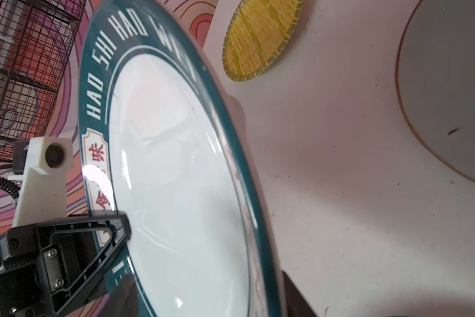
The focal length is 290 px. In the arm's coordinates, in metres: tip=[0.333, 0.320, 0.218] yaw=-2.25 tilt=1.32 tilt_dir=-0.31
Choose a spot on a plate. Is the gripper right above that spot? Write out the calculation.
Plate: pixel (167, 170)
Spot straight below the gripper: (250, 296)
Error right in the image: about -0.041 m
Error up in the image: about 0.060 m
Image right, in the arm's axes = (cos(yaw), sin(yaw)) = (cos(-2.25), sin(-2.25)) = (-0.628, -0.778)
Image up, in the arm's axes = (-sin(yaw), cos(yaw)) = (0.778, -0.628)
Move = error right * image right + error up * image up = -0.041 * (-0.628, -0.778) + 0.060 * (0.778, -0.628) = (0.072, -0.006) m
New position = tip + move = (0.333, 0.320) + (0.072, -0.006) = (0.405, 0.314) m
Distance to move = sqrt(0.072^2 + (-0.006)^2) = 0.072 m
Lined up (within 0.02 m)? 0.072 >= 0.02, so no
